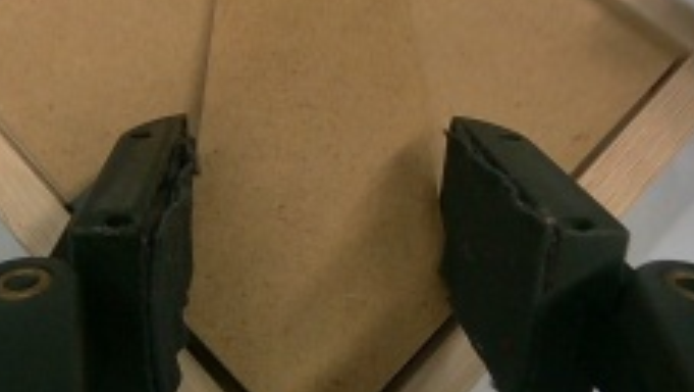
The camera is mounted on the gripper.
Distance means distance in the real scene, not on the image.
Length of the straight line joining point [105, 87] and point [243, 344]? ~2.2 in
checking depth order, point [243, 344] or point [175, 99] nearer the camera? Point [243, 344] is nearer.
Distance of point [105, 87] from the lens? Close to 4.6 in.
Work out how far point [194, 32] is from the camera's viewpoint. I'd say 4.8 in.
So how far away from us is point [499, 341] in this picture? I'd say 3.2 in.
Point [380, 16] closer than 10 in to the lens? Yes
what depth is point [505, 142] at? That's 3.6 in.
